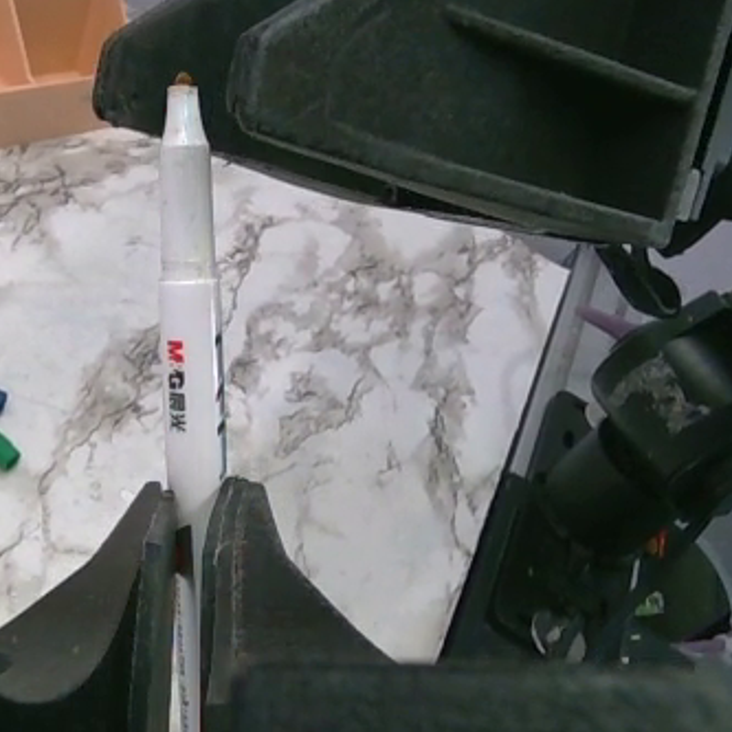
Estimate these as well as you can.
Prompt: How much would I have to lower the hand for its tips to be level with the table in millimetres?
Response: 209 mm

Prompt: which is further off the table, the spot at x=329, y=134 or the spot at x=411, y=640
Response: the spot at x=329, y=134

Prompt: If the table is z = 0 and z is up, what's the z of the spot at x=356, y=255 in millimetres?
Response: 0 mm

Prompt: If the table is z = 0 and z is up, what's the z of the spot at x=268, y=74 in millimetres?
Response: 279 mm

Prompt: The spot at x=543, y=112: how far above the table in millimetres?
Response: 275 mm

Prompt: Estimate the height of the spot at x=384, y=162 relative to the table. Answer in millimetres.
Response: 270 mm

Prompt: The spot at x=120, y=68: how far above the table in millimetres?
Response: 262 mm

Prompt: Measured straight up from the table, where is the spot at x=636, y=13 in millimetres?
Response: 289 mm

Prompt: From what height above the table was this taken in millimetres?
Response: 328 mm

